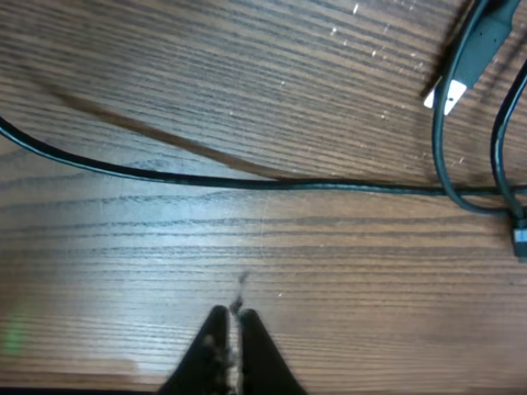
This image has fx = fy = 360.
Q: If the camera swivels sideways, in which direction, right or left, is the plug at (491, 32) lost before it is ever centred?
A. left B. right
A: A
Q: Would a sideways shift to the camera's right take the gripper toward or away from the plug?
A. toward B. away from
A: A
